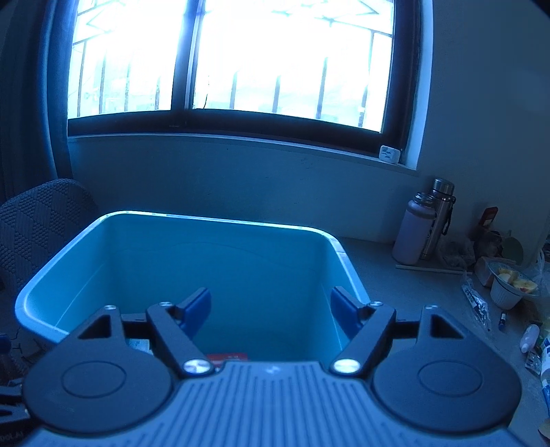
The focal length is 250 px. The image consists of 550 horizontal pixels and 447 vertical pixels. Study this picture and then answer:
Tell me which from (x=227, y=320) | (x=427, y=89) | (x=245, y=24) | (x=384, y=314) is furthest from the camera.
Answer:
(x=245, y=24)

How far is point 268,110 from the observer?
79.0 cm

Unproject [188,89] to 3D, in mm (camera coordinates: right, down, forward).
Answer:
(-278, -476, 718)

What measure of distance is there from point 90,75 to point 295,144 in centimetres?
91.0

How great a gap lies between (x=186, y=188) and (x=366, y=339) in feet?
2.450

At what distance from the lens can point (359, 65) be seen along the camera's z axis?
69.6cm

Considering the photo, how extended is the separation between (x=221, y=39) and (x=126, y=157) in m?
0.504

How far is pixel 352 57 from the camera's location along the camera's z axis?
68.5 centimetres

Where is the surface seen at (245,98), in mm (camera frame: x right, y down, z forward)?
(-96, -456, 773)

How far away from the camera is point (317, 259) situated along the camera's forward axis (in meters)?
0.343

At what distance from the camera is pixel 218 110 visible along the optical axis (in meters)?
0.768

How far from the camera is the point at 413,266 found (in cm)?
63.8

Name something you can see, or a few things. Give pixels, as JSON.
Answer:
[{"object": "red bottle", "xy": [227, 358]}]

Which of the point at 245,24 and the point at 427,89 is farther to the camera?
the point at 245,24

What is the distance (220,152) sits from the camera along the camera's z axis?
68.5 cm

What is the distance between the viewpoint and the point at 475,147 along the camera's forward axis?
593 millimetres

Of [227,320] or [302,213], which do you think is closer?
[227,320]

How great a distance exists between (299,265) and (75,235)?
693 millimetres
